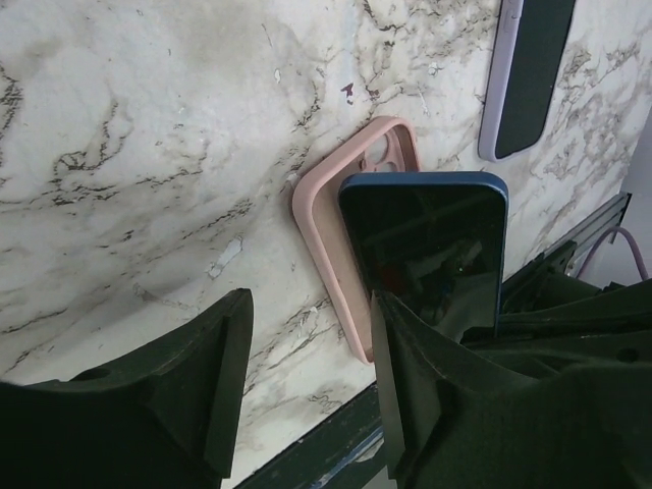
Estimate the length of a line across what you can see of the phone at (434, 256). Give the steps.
Real size ≈ 6.9 cm
Opposite edges: (356, 256), (502, 256)
Apparent size = 502 − 356 = 146 px
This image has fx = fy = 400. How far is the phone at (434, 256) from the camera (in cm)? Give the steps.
Depth = focal length × real size / apparent size = 400 × 6.9 / 146 = 18.9 cm
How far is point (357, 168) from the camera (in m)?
0.198
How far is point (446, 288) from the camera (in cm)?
20.3
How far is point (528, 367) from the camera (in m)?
0.222
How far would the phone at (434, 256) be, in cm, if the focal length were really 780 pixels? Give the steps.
Depth = focal length × real size / apparent size = 780 × 6.9 / 146 = 36.9 cm
